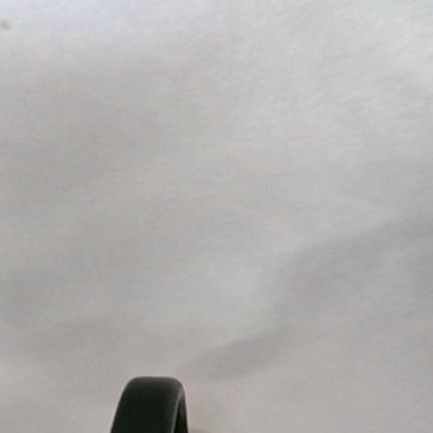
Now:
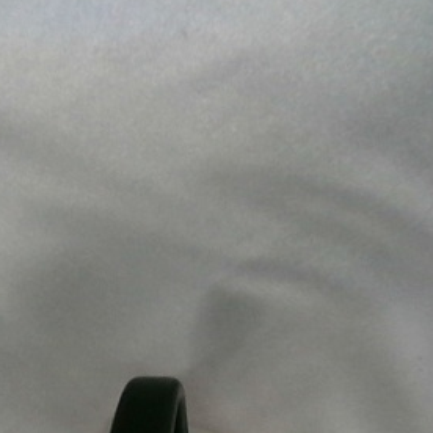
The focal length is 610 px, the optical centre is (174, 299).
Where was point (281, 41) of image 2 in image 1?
out of view
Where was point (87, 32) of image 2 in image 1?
out of view
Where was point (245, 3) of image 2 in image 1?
out of view
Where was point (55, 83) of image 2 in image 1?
out of view
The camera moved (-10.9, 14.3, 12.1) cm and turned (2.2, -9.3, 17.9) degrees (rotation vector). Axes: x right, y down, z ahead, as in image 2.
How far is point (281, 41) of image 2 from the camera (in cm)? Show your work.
Match in image 1: out of view, so can't triangulate
Depth ≈ 17.2 cm
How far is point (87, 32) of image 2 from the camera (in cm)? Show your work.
Match in image 1: out of view, so can't triangulate
Depth ≈ 17.6 cm
